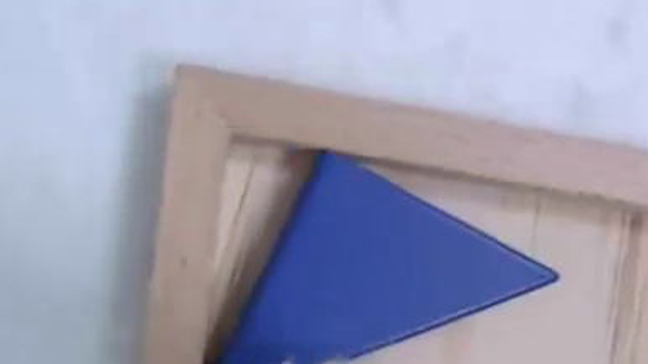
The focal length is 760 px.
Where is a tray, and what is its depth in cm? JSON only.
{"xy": [505, 150], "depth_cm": 13.8}
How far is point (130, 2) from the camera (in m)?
0.130
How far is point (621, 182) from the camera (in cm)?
14.3
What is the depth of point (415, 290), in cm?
13.3
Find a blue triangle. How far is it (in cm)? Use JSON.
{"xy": [361, 272], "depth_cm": 13.1}
